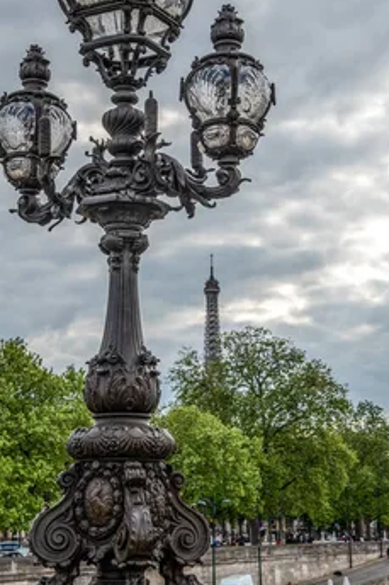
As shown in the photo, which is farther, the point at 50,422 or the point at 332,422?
the point at 332,422

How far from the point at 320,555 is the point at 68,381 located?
27.0 meters

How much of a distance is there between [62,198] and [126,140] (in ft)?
1.77

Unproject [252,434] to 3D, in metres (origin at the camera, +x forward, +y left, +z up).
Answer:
(62.87, -3.65, -8.96)

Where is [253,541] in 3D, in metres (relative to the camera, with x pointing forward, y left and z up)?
(66.47, -3.96, -16.57)

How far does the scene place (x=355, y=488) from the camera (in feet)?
254

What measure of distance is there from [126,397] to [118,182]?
1253 millimetres

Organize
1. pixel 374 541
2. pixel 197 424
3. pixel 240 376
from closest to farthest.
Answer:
pixel 197 424 → pixel 240 376 → pixel 374 541

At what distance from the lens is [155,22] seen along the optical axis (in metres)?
5.98

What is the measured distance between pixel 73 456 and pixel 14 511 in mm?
37164

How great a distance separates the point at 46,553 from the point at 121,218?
187 cm

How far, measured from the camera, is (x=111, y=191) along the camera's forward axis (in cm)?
565

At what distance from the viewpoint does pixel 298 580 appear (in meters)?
61.7

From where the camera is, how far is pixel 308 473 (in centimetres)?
6146

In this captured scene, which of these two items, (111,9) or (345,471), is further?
(345,471)

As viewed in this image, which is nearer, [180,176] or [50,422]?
[180,176]

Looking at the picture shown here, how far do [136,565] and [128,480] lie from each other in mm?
410

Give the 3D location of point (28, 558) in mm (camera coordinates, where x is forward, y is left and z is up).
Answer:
(44474, 7429, -11850)

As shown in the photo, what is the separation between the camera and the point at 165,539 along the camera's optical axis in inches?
200

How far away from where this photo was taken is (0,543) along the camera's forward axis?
6489cm

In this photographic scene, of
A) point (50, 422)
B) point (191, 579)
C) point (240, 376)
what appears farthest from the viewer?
point (240, 376)

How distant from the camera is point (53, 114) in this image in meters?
6.64

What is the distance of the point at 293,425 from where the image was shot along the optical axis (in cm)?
6328
